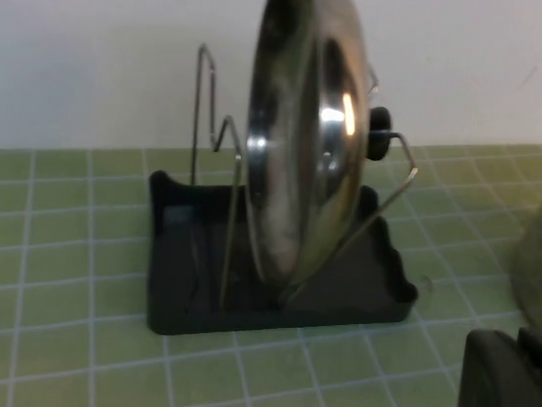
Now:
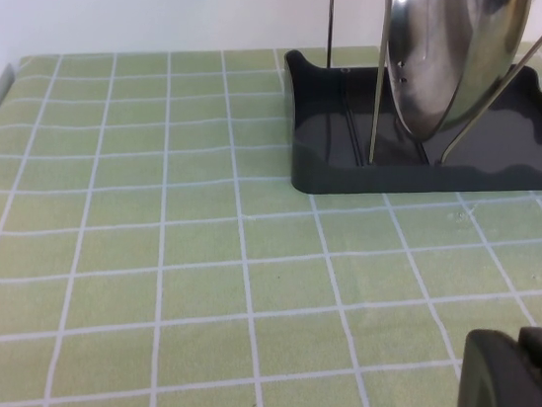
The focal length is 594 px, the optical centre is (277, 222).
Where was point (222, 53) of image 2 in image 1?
[89, 153]
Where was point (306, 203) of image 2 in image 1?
[159, 346]
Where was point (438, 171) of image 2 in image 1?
[283, 315]
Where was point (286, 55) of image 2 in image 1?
[151, 177]
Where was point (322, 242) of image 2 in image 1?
[170, 395]
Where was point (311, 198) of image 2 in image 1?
[164, 339]
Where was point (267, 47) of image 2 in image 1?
[135, 146]
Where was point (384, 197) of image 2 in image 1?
[233, 336]
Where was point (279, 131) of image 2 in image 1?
[139, 256]
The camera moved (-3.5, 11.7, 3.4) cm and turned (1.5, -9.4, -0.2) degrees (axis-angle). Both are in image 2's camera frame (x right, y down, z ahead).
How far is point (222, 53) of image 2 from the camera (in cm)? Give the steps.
In image 1: (89, 153)
Lens distortion: small
Corrected for the turn = (89, 153) rotated by (-1.5, 9.4, 0.2) degrees = (192, 171)
Shift in y = 171 - 53 = 118 px
Pixels from centre = 171 - 222 = -51 px
Depth = (focal length * move down - pixels from centre * move ahead) / shift = (594 * 11.7 - (-51) * 3.4) / 118 = (6949.8 - (-173.4)) / 118 = 7123.2 / 118 = 60.4 cm
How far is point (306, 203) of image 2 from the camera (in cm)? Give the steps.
In image 1: (159, 346)
Lens distortion: small
Corrected for the turn = (159, 346) rotated by (-1.5, 9.4, 0.2) degrees = (257, 360)
Shift in y = 360 - 203 = 157 px
Pixels from centre = 360 - 222 = 138 px
Depth = (focal length * move down - pixels from centre * move ahead) / shift = (594 * 11.7 - 138 * 3.4) / 157 = (6949.8 - 469.2) / 157 = 6480.6 / 157 = 41.3 cm
